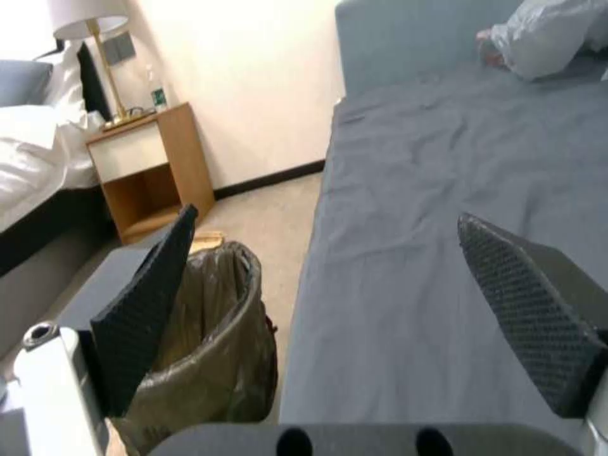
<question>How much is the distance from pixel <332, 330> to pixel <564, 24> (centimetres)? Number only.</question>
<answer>62.3</answer>
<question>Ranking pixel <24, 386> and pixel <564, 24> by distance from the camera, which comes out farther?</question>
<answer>pixel <564, 24></answer>
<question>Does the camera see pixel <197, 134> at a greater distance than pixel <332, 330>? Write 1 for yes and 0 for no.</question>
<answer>1</answer>
